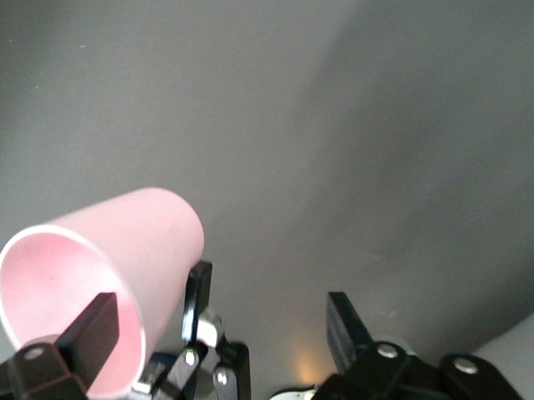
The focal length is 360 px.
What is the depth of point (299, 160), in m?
0.59
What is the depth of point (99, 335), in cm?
13.4
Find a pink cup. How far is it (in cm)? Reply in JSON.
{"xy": [135, 244], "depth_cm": 15.2}
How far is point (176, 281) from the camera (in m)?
0.17
